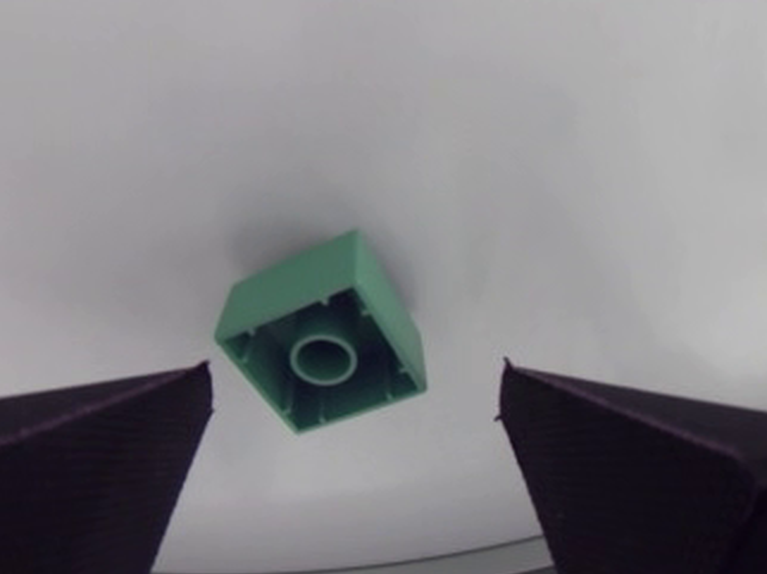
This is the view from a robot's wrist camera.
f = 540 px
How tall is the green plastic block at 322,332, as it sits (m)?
0.022 metres

